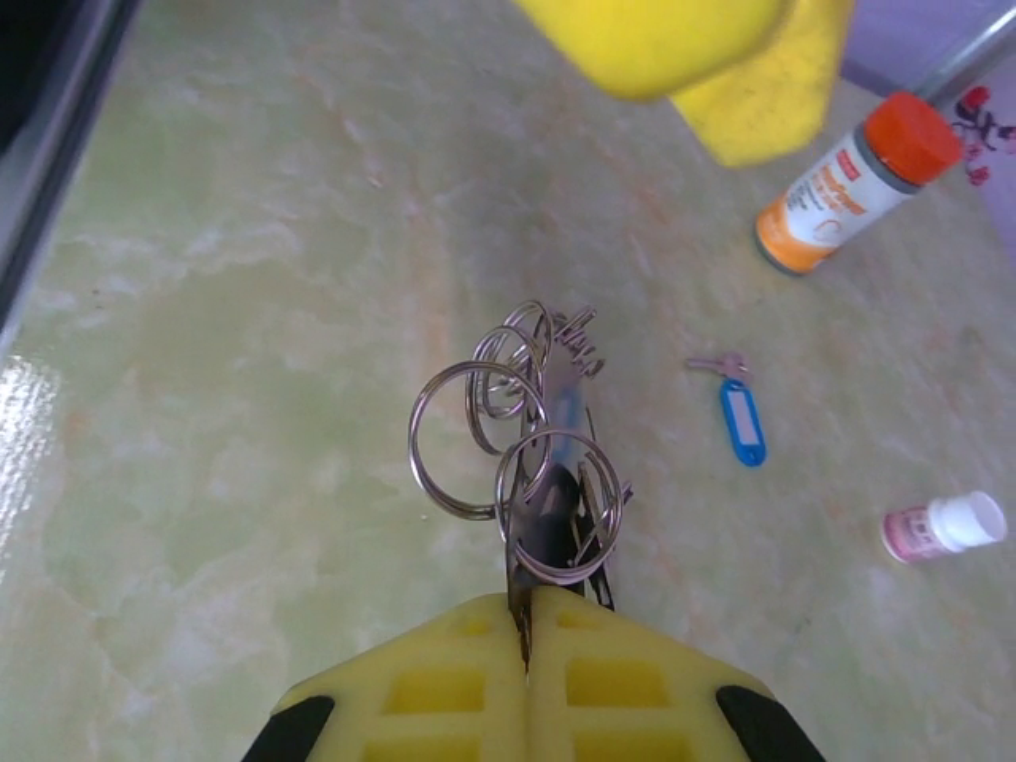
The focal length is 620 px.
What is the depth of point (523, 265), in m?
0.316
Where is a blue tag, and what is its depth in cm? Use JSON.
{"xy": [735, 396], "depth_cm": 33.3}
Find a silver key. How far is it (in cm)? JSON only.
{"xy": [732, 364], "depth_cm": 34.7}
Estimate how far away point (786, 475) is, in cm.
33.0
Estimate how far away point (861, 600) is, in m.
0.313
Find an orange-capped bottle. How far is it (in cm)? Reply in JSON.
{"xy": [905, 143], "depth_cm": 32.4}
